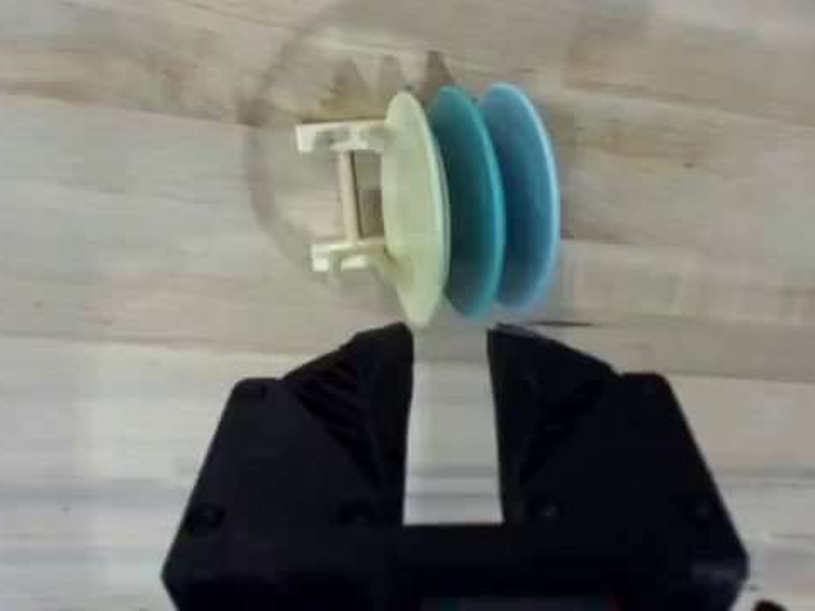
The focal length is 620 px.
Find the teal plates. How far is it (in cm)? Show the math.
Location: (488, 187)
Endpoints: (458, 89), (481, 314)
Span in pixels = √((481 - 458)² + (314 - 89)²) = 226 px
Actual span ≈ 10.3 cm
Distance from the camera = focal length · actual span / span in pixels = 620 · 10.3 / 226 = 28.3 cm
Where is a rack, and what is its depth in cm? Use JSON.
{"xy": [348, 196], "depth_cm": 35.9}
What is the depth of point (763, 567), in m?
0.525
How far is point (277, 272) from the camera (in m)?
0.373
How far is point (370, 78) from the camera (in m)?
0.348
